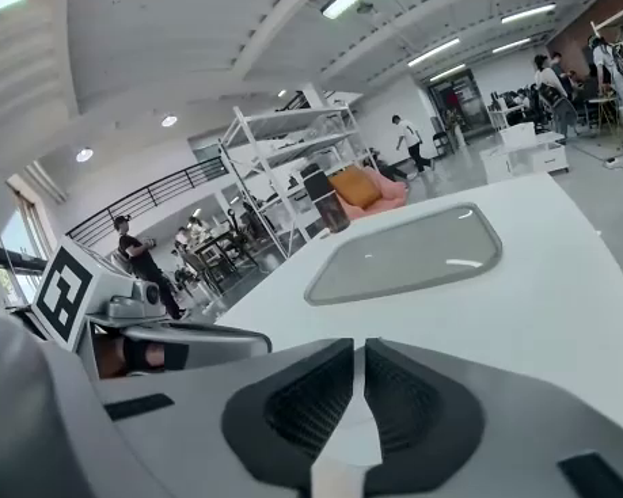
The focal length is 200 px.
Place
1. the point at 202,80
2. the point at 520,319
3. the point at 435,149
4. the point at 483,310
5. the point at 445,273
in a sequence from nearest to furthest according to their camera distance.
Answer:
1. the point at 520,319
2. the point at 483,310
3. the point at 445,273
4. the point at 202,80
5. the point at 435,149

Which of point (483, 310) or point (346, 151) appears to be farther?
point (346, 151)

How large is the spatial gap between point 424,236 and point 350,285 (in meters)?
0.181

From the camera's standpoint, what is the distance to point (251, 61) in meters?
2.096

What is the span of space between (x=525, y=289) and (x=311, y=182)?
651mm

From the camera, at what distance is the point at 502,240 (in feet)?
0.746

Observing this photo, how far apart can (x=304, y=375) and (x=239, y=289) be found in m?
3.075

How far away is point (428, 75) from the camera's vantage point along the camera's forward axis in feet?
13.066

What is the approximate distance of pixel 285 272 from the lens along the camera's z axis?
2.215ft

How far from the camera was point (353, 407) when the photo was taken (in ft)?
0.551

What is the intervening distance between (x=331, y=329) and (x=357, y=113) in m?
6.331

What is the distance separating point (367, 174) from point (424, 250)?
6.901 feet

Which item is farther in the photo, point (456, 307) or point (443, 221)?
point (443, 221)

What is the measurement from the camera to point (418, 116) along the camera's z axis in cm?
437.9

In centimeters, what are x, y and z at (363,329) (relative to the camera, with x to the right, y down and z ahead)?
(6.8, 11.3, 27.1)

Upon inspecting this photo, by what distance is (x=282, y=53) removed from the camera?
93.91 inches

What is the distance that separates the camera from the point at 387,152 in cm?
520.8

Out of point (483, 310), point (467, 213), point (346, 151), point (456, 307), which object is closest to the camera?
point (483, 310)

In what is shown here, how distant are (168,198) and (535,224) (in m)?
6.120

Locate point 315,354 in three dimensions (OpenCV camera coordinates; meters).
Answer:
(0.000, 0.049, 0.091)

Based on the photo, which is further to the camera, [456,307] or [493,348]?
[456,307]

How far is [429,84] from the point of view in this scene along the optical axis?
410.2cm

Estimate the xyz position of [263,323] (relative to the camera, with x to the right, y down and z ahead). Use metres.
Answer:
(-0.108, 0.164, 0.451)
